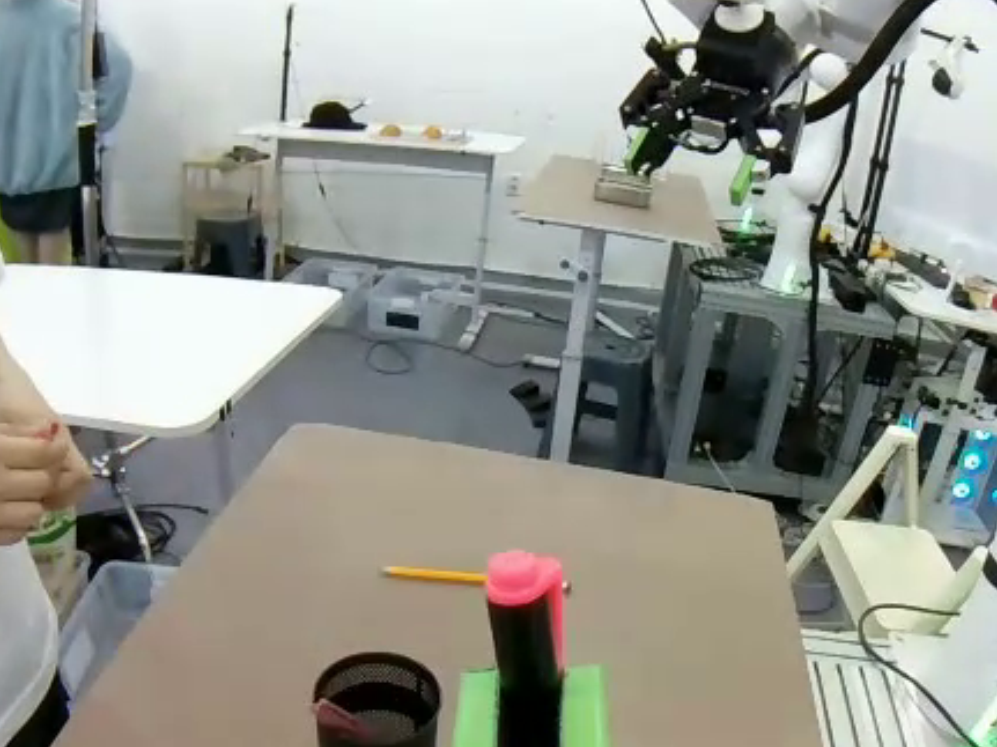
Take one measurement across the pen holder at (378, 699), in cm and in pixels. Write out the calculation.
True size ≈ 7.2 cm
Edge pixels: (320, 743), (433, 743)
Size in the image = 433 − 320 = 113 px
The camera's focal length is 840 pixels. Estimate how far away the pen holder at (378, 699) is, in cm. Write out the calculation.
Distance from the camera = focal length × true size ÷ size in the image = 840 × 7.2 ÷ 113 = 53.5 cm
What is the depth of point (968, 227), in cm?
226.0
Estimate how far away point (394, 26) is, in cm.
367.2
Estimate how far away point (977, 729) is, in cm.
81.9
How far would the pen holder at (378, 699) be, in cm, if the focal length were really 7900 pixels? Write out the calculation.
Distance from the camera = focal length × true size ÷ size in the image = 7900 × 7.2 ÷ 113 = 503.4 cm
